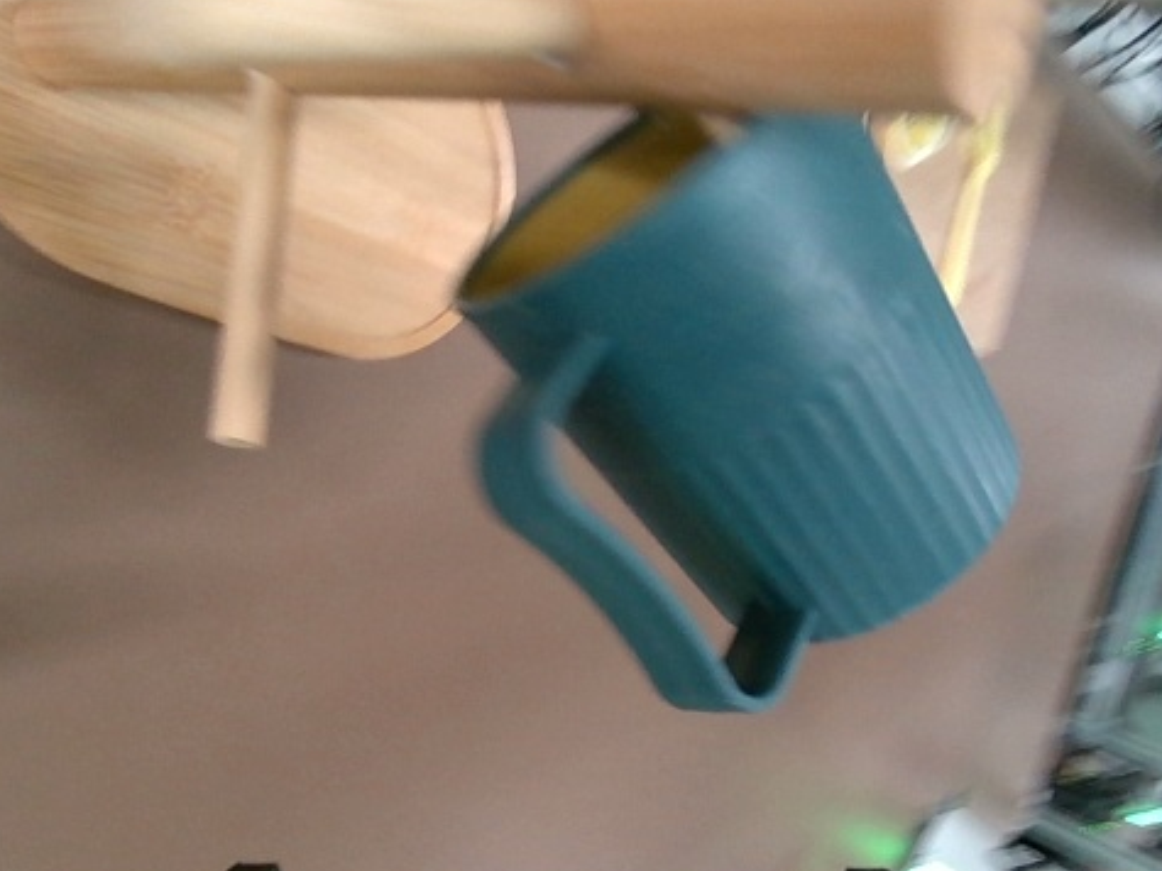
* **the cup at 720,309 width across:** 9.0 cm
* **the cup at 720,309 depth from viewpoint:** 15.8 cm
